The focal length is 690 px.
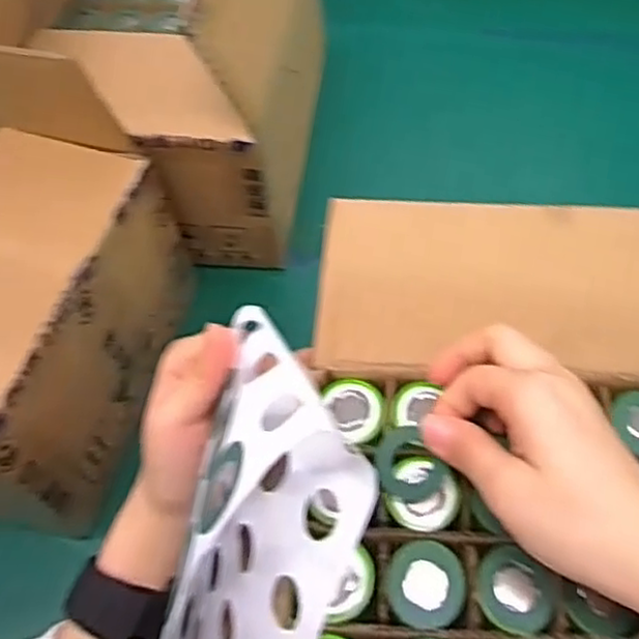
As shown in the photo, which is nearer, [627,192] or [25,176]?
[25,176]

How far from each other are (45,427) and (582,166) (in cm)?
59.1

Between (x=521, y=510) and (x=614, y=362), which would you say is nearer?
(x=521, y=510)

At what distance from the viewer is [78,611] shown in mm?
378

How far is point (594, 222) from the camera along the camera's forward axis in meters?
0.37

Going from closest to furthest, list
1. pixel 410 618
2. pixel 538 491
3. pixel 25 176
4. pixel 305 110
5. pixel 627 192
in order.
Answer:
pixel 538 491
pixel 410 618
pixel 25 176
pixel 305 110
pixel 627 192

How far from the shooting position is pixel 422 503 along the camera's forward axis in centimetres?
33.8

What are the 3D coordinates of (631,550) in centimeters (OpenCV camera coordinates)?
(11.4, 8.0, 26.1)

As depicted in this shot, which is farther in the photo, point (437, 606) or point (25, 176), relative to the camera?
point (25, 176)

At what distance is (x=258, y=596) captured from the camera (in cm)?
30.8

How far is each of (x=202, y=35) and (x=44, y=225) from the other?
0.582ft

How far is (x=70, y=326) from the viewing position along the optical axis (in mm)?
416

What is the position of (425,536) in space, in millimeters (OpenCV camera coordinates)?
(50, 92, 332)

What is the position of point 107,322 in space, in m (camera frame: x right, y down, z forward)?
(-0.125, -0.004, 0.451)

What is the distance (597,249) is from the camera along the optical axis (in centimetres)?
36.9

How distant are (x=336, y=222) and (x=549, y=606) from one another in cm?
20.7

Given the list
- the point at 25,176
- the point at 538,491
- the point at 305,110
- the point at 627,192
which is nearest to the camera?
the point at 538,491

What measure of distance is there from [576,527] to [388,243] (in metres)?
0.18

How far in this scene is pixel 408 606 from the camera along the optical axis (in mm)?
320

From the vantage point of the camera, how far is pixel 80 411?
0.45 m

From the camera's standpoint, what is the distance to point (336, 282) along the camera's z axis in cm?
38.2

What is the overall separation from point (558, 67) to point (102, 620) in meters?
0.70

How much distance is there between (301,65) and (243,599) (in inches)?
16.83
